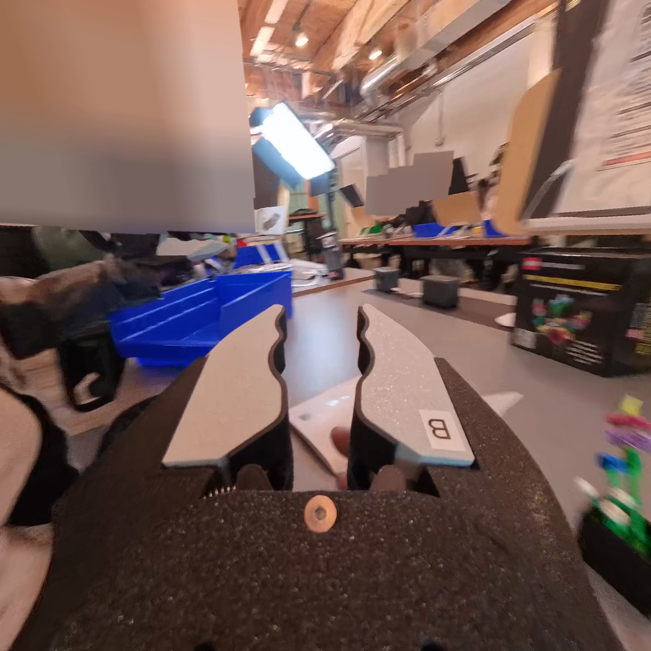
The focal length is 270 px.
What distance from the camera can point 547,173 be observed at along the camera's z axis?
414mm

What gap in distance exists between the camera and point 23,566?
0.623 feet

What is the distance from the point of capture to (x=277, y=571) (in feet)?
0.14

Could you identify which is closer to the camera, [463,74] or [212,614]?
[212,614]

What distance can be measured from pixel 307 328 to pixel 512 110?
17.219 feet

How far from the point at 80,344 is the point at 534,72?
558.8 centimetres

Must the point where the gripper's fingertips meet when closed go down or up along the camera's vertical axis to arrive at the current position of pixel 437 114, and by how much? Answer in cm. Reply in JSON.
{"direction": "up", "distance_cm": 370.6}

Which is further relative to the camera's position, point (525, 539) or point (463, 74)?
point (463, 74)

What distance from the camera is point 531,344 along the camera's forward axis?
0.37m

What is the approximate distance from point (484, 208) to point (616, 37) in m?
1.83

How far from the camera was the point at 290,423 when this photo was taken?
0.28 m

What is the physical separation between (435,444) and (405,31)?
477.5 cm

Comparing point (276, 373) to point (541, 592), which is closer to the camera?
point (541, 592)

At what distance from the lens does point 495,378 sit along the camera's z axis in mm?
327

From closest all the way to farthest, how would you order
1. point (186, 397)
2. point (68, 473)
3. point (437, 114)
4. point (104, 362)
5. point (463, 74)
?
point (186, 397), point (68, 473), point (104, 362), point (463, 74), point (437, 114)

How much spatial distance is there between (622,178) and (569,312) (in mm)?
190

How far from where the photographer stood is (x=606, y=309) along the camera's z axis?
289mm

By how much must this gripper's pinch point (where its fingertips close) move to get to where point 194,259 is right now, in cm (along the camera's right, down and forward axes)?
(-17.6, -8.1, 22.5)

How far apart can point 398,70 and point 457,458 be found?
15.964ft

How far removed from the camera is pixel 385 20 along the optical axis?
126.09 inches

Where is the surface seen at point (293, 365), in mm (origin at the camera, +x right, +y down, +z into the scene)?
(-48, 60, 415)

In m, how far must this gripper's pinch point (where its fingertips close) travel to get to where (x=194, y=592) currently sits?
0.12

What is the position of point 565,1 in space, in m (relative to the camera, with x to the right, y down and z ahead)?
(0.925, -1.251, 1.053)

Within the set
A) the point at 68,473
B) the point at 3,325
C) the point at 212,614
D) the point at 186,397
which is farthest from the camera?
the point at 3,325

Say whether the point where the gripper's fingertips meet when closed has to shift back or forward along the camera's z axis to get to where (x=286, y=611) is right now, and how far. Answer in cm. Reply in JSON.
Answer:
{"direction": "back", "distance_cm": 10.5}

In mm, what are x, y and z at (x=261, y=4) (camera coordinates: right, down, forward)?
(-685, -3441, 2928)

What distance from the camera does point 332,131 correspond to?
4903 mm
